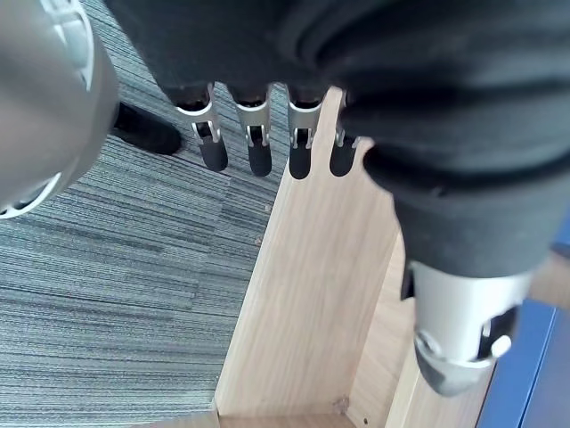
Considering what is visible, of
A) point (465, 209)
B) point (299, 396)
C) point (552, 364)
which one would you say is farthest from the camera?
point (299, 396)

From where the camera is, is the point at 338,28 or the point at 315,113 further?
the point at 315,113

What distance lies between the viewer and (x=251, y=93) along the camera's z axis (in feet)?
0.400

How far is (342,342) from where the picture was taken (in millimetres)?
719

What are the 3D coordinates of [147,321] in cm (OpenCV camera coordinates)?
(-30.8, 21.1, 57.0)

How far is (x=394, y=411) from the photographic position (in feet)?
0.910

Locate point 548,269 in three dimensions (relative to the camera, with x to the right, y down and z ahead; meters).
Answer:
(0.320, 0.060, 0.334)

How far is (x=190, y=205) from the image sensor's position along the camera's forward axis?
0.580 m

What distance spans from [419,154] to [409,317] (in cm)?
70.3

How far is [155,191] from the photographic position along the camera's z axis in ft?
1.793

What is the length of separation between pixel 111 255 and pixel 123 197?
116 millimetres

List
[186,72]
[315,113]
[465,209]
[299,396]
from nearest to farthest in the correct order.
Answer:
[465,209] < [186,72] < [315,113] < [299,396]

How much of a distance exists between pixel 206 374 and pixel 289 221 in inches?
16.51

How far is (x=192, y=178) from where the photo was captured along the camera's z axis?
0.576 m

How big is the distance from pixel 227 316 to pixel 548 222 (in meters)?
0.682

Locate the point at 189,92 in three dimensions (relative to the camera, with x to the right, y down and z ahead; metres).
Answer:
(-0.041, -0.051, 0.105)

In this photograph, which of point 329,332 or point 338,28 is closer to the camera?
point 338,28

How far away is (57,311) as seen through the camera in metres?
0.497

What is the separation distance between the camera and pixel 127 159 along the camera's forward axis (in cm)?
51.9

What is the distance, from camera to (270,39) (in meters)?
0.055

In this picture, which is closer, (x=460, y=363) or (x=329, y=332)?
(x=460, y=363)

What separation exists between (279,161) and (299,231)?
0.592 ft

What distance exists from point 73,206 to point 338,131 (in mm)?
554
